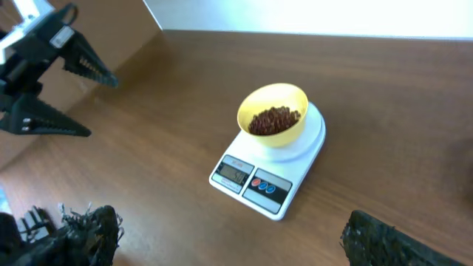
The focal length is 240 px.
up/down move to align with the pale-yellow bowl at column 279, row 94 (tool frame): 4.7 centimetres down
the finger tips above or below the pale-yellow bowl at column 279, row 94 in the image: below
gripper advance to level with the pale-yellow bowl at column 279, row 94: 35.4 centimetres
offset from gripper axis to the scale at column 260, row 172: 4.2 centimetres right and 15.6 centimetres down
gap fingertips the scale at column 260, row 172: 31.2 centimetres
